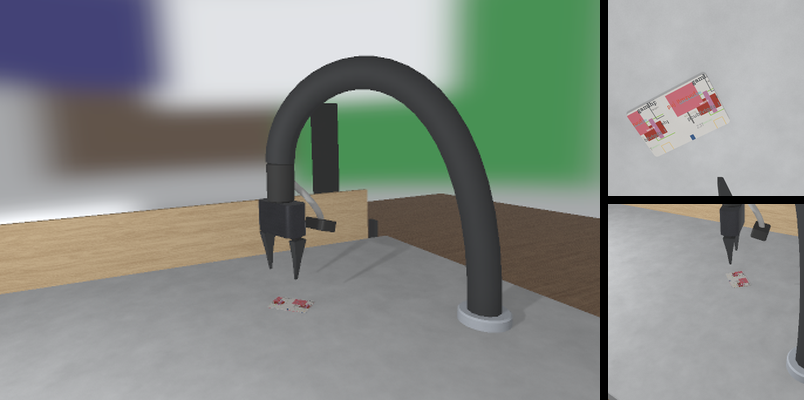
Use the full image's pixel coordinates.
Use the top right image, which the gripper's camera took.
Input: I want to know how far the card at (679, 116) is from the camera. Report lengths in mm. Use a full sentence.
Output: Measured from the camera, the card at (679, 116) is 160 mm away.
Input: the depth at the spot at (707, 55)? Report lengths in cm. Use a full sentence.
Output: From the lens, the spot at (707, 55) is about 14.5 cm away.
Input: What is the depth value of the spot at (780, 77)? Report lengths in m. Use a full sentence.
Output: The distance between the lens and the spot at (780, 77) is 0.151 m.
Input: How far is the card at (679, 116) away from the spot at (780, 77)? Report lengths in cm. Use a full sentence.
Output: The Euclidean distance from the card at (679, 116) to the spot at (780, 77) measures 10.0 cm.
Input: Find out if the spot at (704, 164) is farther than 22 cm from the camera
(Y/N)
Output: N
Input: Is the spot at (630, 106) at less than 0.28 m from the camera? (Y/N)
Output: Y
